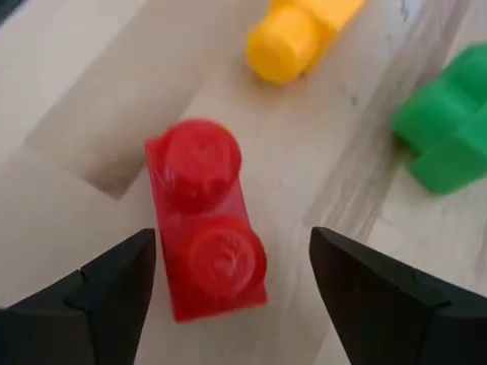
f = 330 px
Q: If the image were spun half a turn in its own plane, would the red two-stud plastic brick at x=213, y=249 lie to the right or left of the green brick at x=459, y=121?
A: Right
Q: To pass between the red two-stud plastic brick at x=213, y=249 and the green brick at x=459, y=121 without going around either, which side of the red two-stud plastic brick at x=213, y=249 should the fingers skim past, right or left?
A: Right
